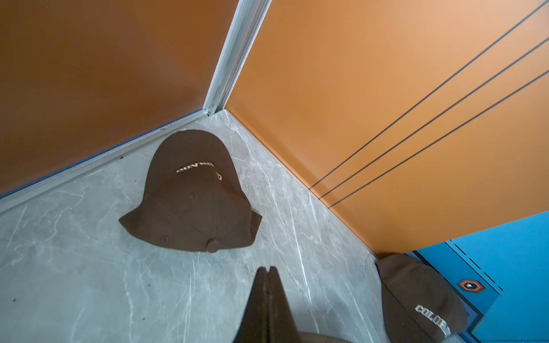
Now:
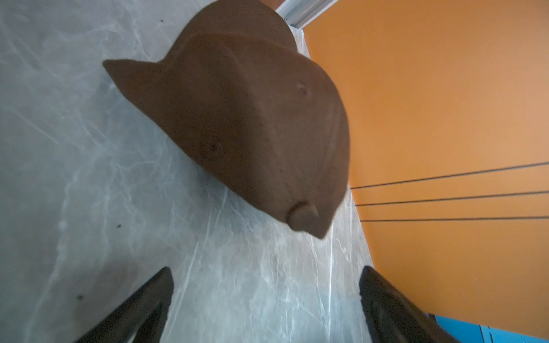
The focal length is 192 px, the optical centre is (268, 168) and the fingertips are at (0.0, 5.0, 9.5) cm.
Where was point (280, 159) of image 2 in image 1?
[188, 231]
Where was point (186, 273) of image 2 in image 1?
[188, 294]
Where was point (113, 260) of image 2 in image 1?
[152, 300]
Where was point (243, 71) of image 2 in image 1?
[164, 206]
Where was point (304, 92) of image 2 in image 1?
[194, 196]
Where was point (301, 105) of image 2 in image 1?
[193, 204]
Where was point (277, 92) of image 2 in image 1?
[179, 207]
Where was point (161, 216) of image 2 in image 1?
[167, 272]
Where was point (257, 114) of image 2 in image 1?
[175, 219]
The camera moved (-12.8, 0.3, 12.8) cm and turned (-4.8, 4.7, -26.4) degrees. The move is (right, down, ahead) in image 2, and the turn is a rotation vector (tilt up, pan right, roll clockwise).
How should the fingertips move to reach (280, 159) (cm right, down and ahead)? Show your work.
Match in image 1: (188, 231)
Lens distortion: small
With the camera's turn undone = (188, 231) rotated by (4.8, -4.7, 26.4) degrees = (154, 170)
Parallax in x = 154 - 280 = -126 px
Pixels from centre = 154 - 268 = -114 px
Depth = (focal length * move right - pixels from centre * move ahead) / parallax = (192 * (-12.8) - (-114) * 12.8) / (-126) = (-2457.6 - (-1459.2)) / (-126) = -998.4 / (-126) = 7.9 cm
Right of the camera = (x - centre x) * depth / focal length = (280 - 268) * 7.9 / 192 = 0.5 cm
Down from the camera = (y - centre y) * depth / focal length = (159 - 168) * 7.9 / 192 = -0.4 cm
From the fingertips = (right, down, depth) - fingertips = (0.5, -0.4, 7.9) - (0.0, 5.0, 9.5) = (0.5, -5.4, -1.6) cm
Is that point where the fingertips would close? no
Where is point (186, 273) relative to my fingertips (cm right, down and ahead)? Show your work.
Match in image 1: (188, 294)
Lens distortion: small, but non-square pixels can throw off triangulation
Depth by eye ≈ 13.0 cm
Right of the camera ≈ -5.5 cm
Down from the camera ≈ 6.7 cm
From the fingertips = (right, down, depth) - fingertips = (-5.5, 6.7, 13.0) - (0.0, 5.0, 9.5) = (-5.5, 1.7, 3.5) cm
Is that point where the fingertips would close? no
